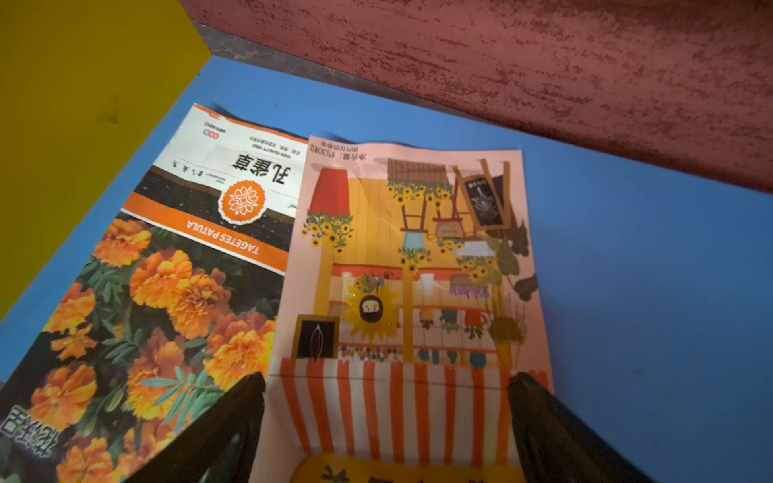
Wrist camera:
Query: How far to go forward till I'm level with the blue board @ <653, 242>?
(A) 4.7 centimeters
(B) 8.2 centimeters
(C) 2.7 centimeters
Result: A
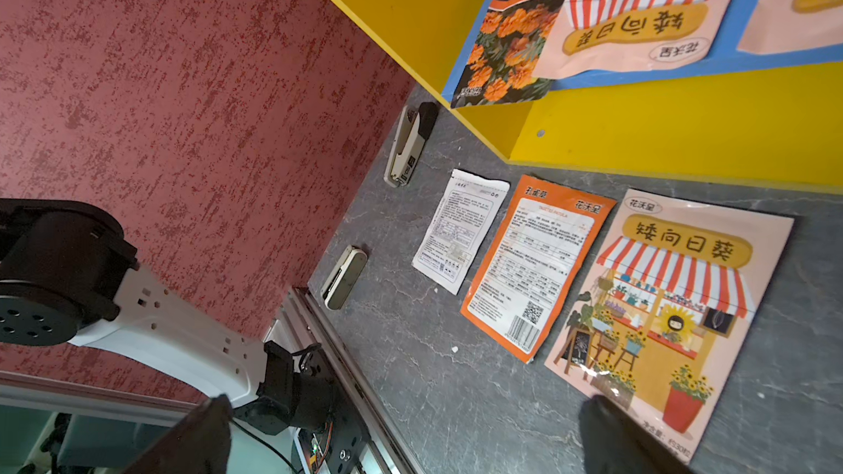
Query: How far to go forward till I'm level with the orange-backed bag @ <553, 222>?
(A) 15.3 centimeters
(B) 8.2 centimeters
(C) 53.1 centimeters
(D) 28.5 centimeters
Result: D
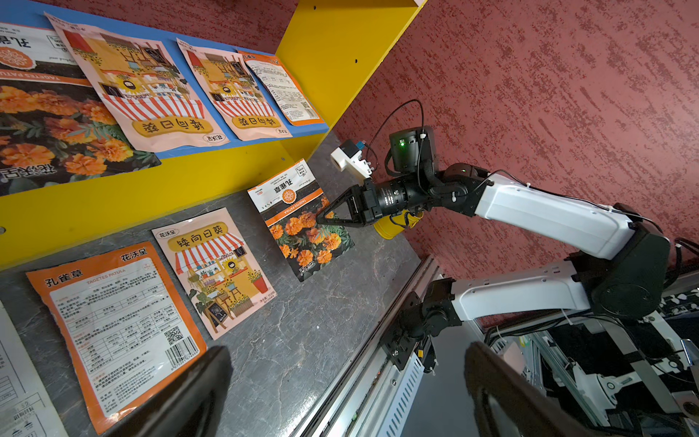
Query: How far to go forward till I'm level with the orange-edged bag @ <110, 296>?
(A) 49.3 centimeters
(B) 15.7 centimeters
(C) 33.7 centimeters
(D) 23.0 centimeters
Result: B
